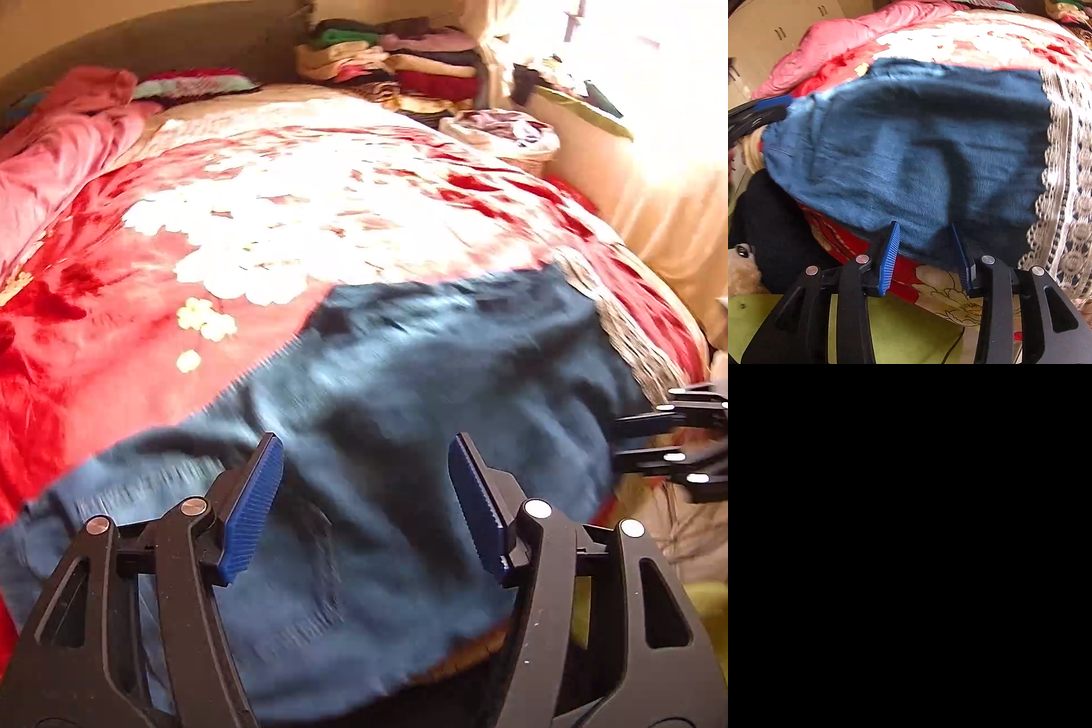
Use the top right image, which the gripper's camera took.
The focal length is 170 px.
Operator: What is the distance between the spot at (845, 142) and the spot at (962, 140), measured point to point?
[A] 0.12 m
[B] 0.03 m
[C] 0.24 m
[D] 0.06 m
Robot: A
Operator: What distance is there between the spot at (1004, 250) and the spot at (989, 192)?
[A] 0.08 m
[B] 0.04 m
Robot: B
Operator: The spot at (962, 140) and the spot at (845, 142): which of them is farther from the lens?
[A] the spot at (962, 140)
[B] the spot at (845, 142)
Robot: B
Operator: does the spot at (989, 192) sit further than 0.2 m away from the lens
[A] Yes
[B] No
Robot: B
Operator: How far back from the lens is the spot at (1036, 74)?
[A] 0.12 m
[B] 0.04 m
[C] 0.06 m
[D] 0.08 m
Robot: A
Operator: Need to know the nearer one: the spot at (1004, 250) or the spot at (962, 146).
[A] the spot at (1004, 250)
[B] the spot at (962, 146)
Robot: A
